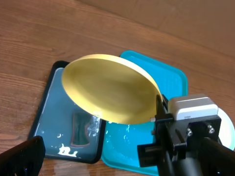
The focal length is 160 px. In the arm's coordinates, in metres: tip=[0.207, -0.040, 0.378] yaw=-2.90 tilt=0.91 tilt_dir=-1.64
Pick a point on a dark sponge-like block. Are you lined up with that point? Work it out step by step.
Dark sponge-like block: at (81, 129)
Spot straight below the gripper: (68, 152)
Error right in the picture ≈ 0.028 m
Error up in the picture ≈ 0.062 m
Picture right, in the arm's axes = (cos(yaw), sin(yaw)) = (cos(-2.90), sin(-2.90)) = (-0.971, -0.239)
Picture up, in the arm's axes = (-sin(yaw), cos(yaw)) = (0.239, -0.971)
Move = error right · picture right + error up · picture up = 0.028 · (-0.971, -0.239) + 0.062 · (0.239, -0.971) = (-0.012, -0.067) m
Target = tip + move = (0.207, -0.040) + (-0.012, -0.067) = (0.195, -0.107) m
Length of the move = √((-0.012)² + (-0.067)²) = 0.068 m
Lined up (within 0.02 m)? 0.068 ≥ 0.02, so no
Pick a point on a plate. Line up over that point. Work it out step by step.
Plate: at (107, 88)
Spot straight below the gripper: (68, 152)
Error right in the picture ≈ 0.039 m
Error up in the picture ≈ 0.110 m
Picture right, in the arm's axes = (cos(yaw), sin(yaw)) = (cos(-2.90), sin(-2.90)) = (-0.971, -0.239)
Picture up, in the arm's axes = (-sin(yaw), cos(yaw)) = (0.239, -0.971)
Move = error right · picture right + error up · picture up = 0.039 · (-0.971, -0.239) + 0.110 · (0.239, -0.971) = (-0.012, -0.116) m
Target = tip + move = (0.207, -0.040) + (-0.012, -0.116) = (0.195, -0.156) m
Length of the move = √((-0.012)² + (-0.116)²) = 0.117 m
Lined up before the move (within 0.02 m)? 0.117 ≥ 0.02, so no
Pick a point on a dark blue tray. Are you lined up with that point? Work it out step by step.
Dark blue tray: at (58, 122)
Spot straight below the gripper: (68, 152)
Error right in the picture ≈ -0.037 m
Error up in the picture ≈ 0.076 m
Picture right, in the arm's axes = (cos(yaw), sin(yaw)) = (cos(-2.90), sin(-2.90)) = (-0.971, -0.239)
Picture up, in the arm's axes = (-sin(yaw), cos(yaw)) = (0.239, -0.971)
Move = error right · picture right + error up · picture up = -0.037 · (-0.971, -0.239) + 0.076 · (0.239, -0.971) = (0.054, -0.065) m
Target = tip + move = (0.207, -0.040) + (0.054, -0.065) = (0.261, -0.105) m
Length of the move = √(0.054² + (-0.065)²) = 0.085 m
Lined up (within 0.02 m)? 0.085 ≥ 0.02, so no
